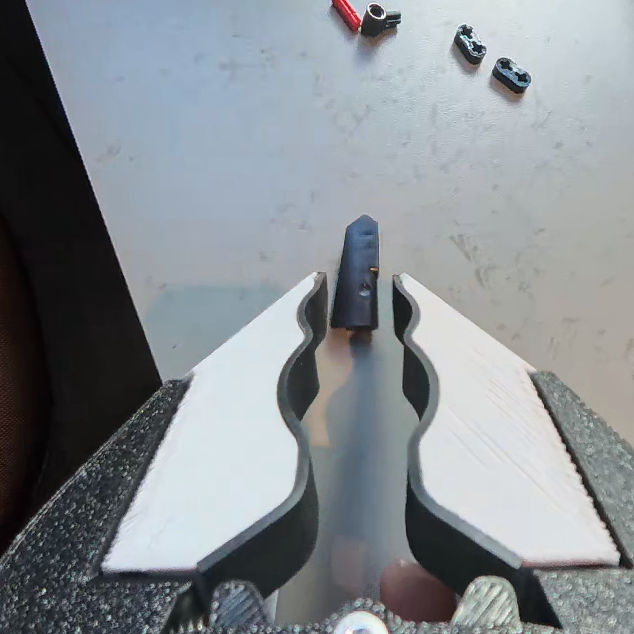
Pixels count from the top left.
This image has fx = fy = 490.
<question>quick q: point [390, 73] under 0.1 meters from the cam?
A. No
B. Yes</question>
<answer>A.</answer>
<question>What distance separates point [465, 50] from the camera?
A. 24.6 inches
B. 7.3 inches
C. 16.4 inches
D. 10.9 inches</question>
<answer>B.</answer>
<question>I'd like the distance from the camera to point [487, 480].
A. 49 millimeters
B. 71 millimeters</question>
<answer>B.</answer>
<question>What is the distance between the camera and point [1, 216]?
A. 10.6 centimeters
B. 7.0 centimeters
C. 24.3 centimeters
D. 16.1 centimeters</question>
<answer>C.</answer>
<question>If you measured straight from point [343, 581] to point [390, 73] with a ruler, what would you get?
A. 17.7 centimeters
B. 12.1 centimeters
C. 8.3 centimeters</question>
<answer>A.</answer>
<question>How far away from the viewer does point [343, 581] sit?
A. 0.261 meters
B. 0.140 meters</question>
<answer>B.</answer>
